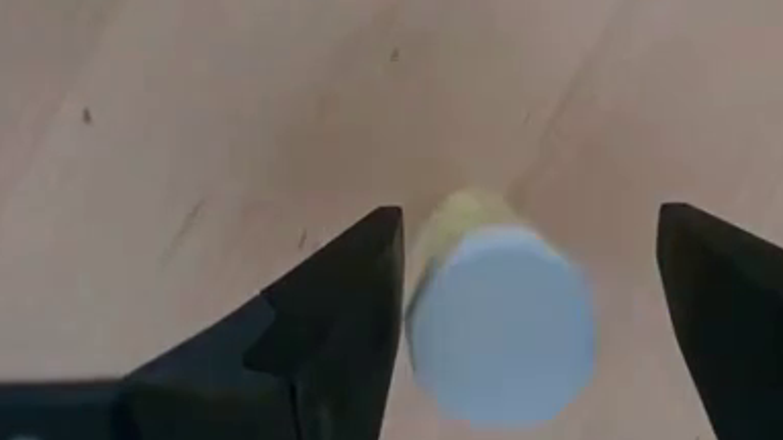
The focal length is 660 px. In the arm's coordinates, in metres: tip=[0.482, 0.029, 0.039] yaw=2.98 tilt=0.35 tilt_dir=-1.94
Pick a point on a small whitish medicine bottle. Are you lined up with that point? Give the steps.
Small whitish medicine bottle: at (499, 310)
Going straight down, the gripper lands at: (526, 238)
Error right in the image ~ -0.007 m
Error up in the image ~ -0.005 m
Image right, in the arm's axes = (cos(yaw), sin(yaw)) = (cos(2.98), sin(2.98)) = (-0.987, 0.161)
Image up, in the arm's axes = (-sin(yaw), cos(yaw)) = (-0.161, -0.987)
Move = error right * image right + error up * image up = -0.007 * (-0.987, 0.161) + (-0.005) * (-0.161, -0.987) = (0.008, 0.004) m
Target = tip + move = (0.482, 0.029) + (0.008, 0.004) = (0.490, 0.033) m
Length of the move = sqrt(0.008**2 + 0.004**2) = 0.009 m
Lined up (within 0.02 m)? 0.009 < 0.02, so yes
